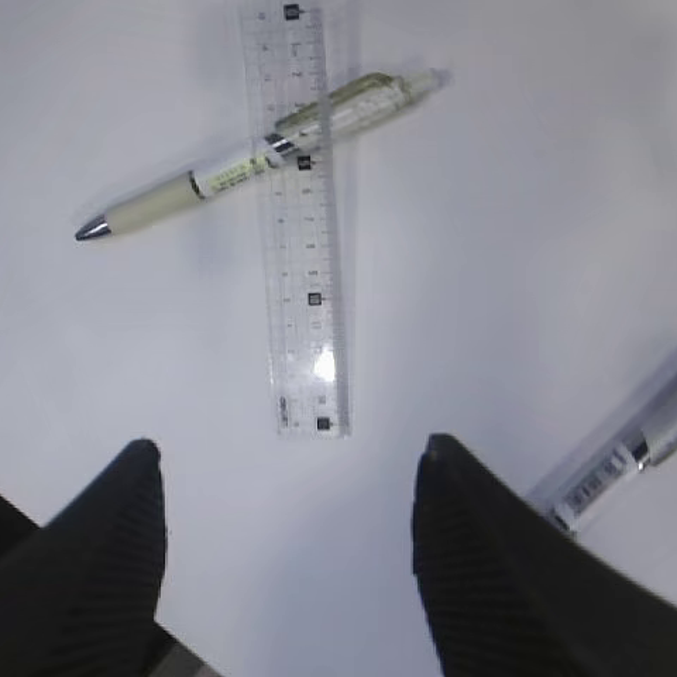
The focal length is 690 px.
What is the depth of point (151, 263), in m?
0.279
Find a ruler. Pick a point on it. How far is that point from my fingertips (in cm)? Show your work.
Where the fingertips would meet: pixel (284, 456), depth ≈ 12.1 cm
Ruler: pixel (282, 38), depth ≈ 24.8 cm
Forward = object depth - fingertip depth = 24.8 - 12.1 = 12.7 cm
Right of the fingertips ≈ -0.2 cm
Down from the fingertips ≈ -12.3 cm
Straight-line distance = √(forward² + right² + down²) = √(12.7² + (-0.2)² + (-12.3)²) = 17.7 cm
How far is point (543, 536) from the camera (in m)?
0.085
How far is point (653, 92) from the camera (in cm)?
23.5
